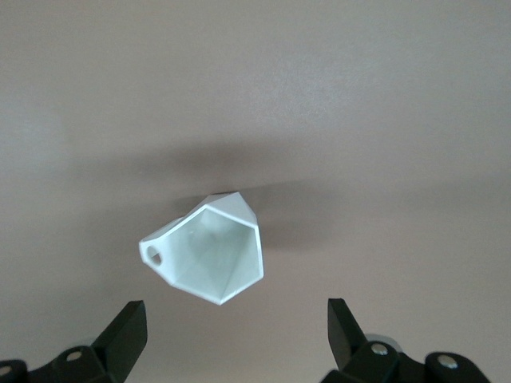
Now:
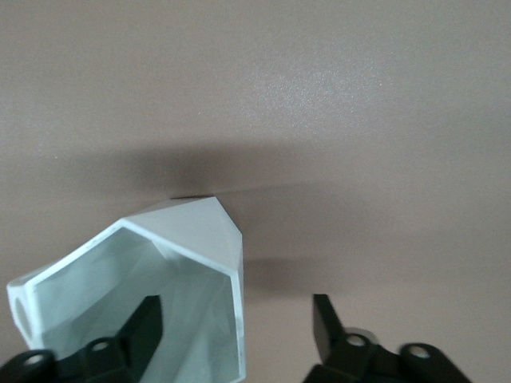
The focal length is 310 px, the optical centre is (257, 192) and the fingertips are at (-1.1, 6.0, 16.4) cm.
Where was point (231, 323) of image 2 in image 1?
[256, 252]
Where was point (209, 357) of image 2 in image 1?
[245, 270]
